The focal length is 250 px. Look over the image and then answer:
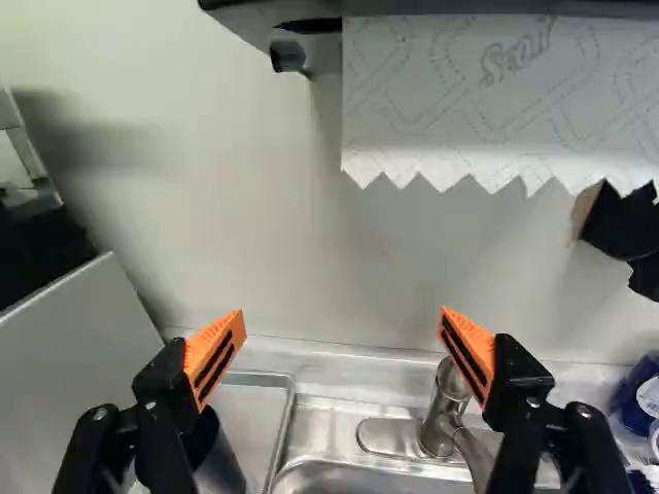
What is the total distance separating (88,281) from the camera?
0.31 meters

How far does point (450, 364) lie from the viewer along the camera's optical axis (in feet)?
1.05

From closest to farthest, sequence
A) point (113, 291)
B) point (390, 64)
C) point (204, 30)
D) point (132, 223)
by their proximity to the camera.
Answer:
point (390, 64) < point (204, 30) < point (113, 291) < point (132, 223)

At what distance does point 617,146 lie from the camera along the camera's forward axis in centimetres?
11.5

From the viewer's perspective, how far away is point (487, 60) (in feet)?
0.35

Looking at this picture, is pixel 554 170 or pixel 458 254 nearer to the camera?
pixel 554 170

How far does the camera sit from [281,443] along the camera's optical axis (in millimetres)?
396

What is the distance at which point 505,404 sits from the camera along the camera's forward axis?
0.11 metres

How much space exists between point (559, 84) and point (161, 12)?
1.216ft

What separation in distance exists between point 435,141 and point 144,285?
0.55m

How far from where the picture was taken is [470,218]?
32.5 centimetres

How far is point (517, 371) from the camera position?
10.8cm

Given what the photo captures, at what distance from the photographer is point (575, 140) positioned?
0.12 m

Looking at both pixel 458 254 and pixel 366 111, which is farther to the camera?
pixel 458 254

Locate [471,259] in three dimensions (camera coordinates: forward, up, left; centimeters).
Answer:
(35.6, -0.5, -19.1)

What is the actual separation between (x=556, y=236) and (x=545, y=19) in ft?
1.02

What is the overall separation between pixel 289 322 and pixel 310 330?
0.04 metres

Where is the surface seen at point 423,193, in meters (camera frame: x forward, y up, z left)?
(0.317, 0.080, -0.109)

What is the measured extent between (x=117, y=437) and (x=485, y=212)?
15.03 inches

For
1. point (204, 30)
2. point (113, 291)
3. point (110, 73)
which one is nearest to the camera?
point (204, 30)

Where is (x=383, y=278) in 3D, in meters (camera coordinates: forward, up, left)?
(0.390, -0.035, -0.070)

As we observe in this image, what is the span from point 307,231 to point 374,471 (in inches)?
15.63

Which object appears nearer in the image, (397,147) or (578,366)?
(397,147)
